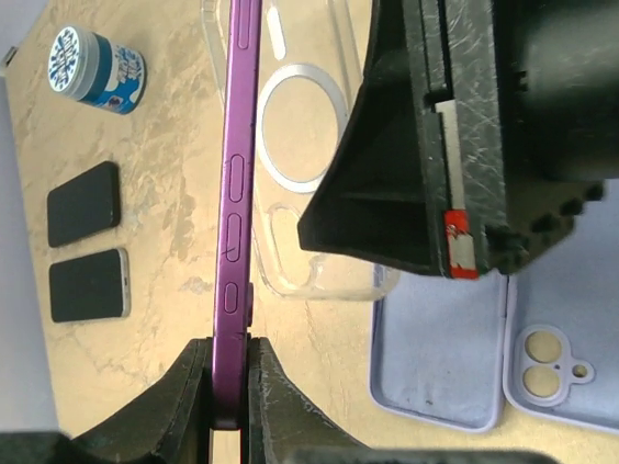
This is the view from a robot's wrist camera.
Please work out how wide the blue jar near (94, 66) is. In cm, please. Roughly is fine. 6 cm
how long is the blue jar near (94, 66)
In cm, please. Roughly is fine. 9 cm
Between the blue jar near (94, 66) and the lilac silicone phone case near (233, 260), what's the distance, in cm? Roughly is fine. 37 cm
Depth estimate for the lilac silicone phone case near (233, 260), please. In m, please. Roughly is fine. 0.13 m
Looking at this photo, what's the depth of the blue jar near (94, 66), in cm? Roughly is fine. 42 cm
